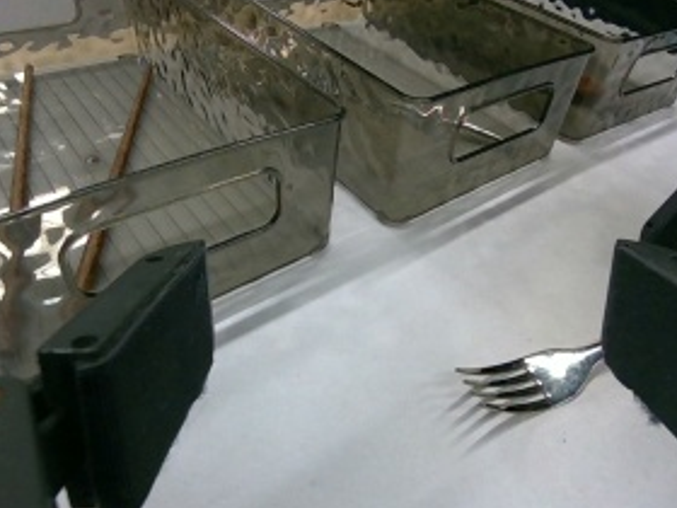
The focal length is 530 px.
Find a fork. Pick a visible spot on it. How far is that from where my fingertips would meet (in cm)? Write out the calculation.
Where the fingertips would meet: pixel (412, 268), depth ≈ 11.4 cm
Fork: pixel (535, 383), depth ≈ 21.7 cm
Forward = object depth - fingertip depth = 21.7 - 11.4 = 10.3 cm
Right of the fingertips ≈ 6.0 cm
Down from the fingertips ≈ 5.5 cm
Distance = √(forward² + right² + down²) = √(10.3² + 6.0² + 5.5²) = 13.1 cm
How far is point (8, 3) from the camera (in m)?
0.337
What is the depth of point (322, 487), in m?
0.177
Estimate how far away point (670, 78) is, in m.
0.407
